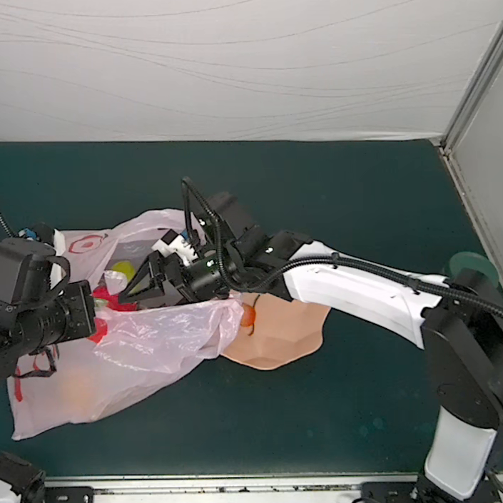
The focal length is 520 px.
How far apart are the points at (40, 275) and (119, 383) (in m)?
0.246
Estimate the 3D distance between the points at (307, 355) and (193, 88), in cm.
61.9
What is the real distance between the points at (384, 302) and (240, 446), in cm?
42.5
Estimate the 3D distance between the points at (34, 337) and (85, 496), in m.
0.351
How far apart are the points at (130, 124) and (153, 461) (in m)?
0.719
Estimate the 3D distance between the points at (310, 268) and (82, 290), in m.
0.271
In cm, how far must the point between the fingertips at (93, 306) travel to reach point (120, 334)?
5.7
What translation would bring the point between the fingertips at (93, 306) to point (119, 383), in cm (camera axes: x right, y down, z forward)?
3.9, 9.8, -2.6
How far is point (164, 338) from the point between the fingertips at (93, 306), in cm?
10.9
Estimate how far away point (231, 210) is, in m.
0.684
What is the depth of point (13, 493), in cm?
63.2
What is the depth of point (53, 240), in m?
0.666
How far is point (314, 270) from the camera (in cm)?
60.4
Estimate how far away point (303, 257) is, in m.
0.633
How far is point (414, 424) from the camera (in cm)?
83.3
